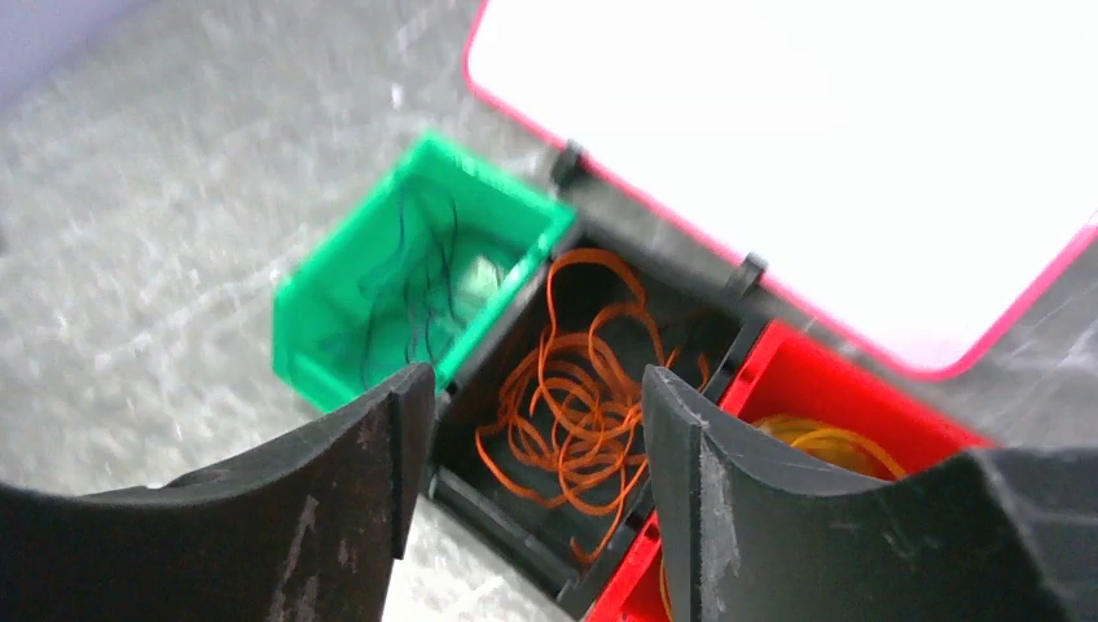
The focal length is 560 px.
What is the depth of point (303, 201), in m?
0.451
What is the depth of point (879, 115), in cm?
30.1
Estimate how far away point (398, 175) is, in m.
0.351
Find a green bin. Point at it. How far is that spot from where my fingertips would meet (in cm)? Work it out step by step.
Where the fingertips would meet: at (537, 379), depth ≈ 14.9 cm
Green bin: at (394, 298), depth ≈ 39.9 cm
Ahead = object depth - fingertip depth = 39.9 - 14.9 = 25.0 cm
Right of the fingertips ≈ -11.1 cm
Down from the fingertips ≈ -2.6 cm
Total distance = √(ahead² + right² + down²) = √(25.0² + (-11.1)² + (-2.6)²) = 27.5 cm
